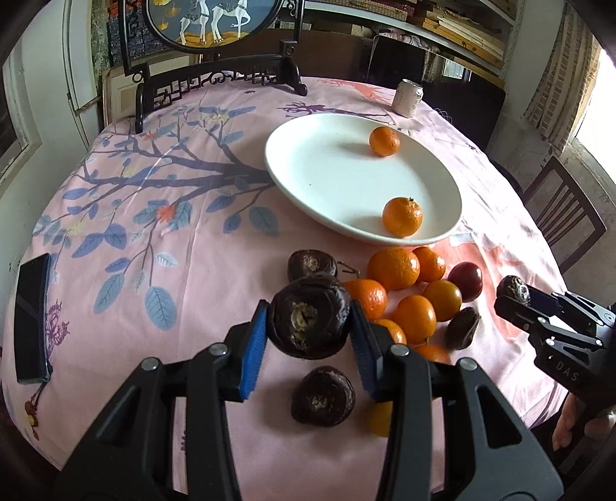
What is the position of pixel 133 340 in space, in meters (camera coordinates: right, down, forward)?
(-0.142, 0.078, 0.142)

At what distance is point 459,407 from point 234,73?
2.000ft

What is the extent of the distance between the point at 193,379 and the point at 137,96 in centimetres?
51.4

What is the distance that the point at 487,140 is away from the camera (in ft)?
3.72

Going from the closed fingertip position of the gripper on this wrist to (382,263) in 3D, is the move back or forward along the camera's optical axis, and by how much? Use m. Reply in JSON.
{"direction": "forward", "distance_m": 0.048}

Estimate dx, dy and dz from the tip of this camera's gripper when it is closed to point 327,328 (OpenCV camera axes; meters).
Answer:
(0.009, 0.004, -0.026)

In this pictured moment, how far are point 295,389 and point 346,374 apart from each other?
0.04 m

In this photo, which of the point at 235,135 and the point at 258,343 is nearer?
the point at 258,343

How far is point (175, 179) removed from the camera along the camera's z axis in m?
0.26

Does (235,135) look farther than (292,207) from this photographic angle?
Yes

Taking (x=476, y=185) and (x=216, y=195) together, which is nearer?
(x=216, y=195)

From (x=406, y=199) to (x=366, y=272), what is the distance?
3.17 inches

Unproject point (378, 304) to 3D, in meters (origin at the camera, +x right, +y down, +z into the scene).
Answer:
(0.050, 0.043, 0.160)

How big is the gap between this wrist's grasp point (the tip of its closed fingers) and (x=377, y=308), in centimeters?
5.9

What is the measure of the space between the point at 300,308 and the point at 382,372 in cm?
5.3

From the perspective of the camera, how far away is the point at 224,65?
15.12 inches

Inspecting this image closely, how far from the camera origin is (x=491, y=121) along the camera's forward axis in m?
1.03

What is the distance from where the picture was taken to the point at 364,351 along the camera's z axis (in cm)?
8.1

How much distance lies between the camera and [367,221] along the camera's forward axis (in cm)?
23.9

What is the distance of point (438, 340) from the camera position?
0.574 ft

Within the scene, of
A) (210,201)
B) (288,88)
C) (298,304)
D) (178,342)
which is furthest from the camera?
(288,88)

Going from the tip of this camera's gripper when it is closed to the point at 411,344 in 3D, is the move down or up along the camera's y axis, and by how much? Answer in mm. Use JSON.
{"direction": "down", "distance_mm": 42}

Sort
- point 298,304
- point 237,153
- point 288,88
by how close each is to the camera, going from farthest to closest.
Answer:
point 288,88, point 237,153, point 298,304

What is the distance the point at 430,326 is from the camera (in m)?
0.15

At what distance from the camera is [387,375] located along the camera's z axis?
0.213ft

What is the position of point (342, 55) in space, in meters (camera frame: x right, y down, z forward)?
(0.174, -0.940, 0.891)
